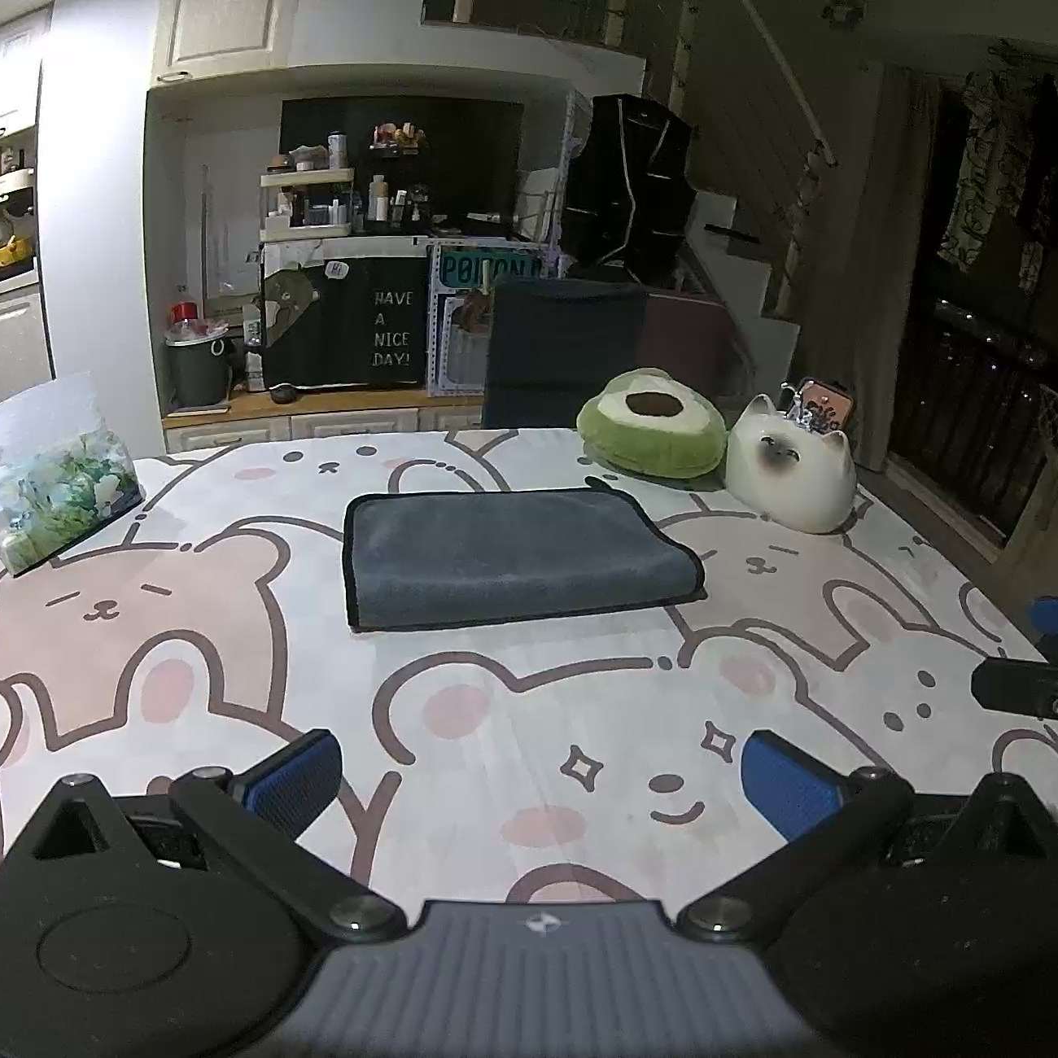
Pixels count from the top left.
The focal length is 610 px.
If someone accidentally deleted half the image and the white cat-shaped ornament survived, which half went, right or left?
left

If the arm reached for the image centre instead of the white cat-shaped ornament, which way would it be off from the white cat-shaped ornament, left or right?
left

